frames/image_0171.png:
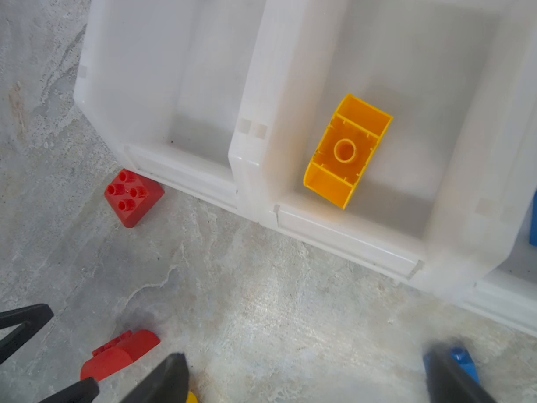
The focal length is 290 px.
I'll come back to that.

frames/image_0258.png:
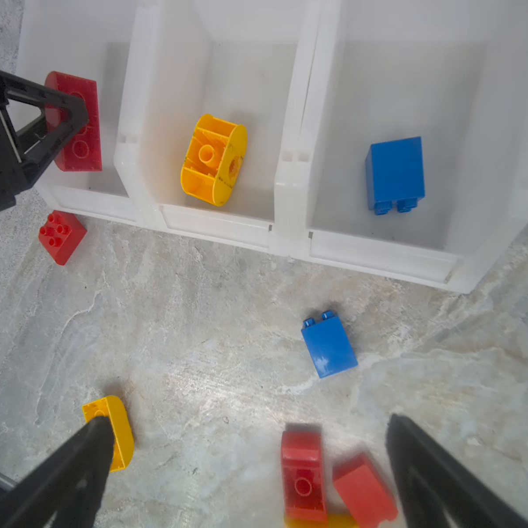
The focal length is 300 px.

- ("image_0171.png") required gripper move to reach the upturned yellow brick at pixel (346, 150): right: 1 in, up: 1 in, forward: 4 in
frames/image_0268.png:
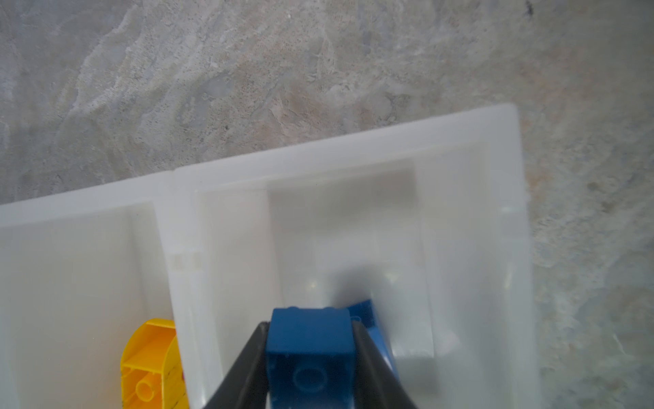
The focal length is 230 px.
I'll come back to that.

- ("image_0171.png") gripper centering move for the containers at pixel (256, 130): left: 1 in, up: 2 in
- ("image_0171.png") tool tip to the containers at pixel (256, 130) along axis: 4 in
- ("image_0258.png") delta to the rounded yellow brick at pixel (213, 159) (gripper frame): left: 1 in, up: 2 in, forward: 7 in
